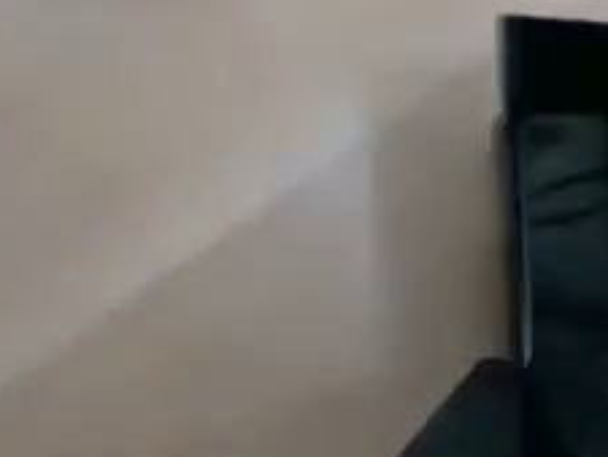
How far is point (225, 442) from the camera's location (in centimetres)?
10.4

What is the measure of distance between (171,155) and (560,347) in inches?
2.18

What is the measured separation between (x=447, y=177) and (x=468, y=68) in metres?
0.01

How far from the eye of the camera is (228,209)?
0.10 meters

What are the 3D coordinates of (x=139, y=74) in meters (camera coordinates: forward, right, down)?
(0.102, -0.018, -0.017)

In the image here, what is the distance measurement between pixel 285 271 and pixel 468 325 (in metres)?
0.03

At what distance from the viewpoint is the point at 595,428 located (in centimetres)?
8.1

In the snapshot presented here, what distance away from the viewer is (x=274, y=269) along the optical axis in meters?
0.11

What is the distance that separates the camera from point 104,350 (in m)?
0.10

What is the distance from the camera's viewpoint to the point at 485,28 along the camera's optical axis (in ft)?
0.38

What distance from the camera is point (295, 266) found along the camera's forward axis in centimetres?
10.7

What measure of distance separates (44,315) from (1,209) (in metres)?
0.01

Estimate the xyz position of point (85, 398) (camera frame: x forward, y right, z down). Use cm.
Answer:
(9.9, -2.3, 1.9)

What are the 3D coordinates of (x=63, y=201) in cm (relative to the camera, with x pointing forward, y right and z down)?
(10.0, -2.5, -0.3)

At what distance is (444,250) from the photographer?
0.11m

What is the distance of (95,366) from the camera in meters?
0.10
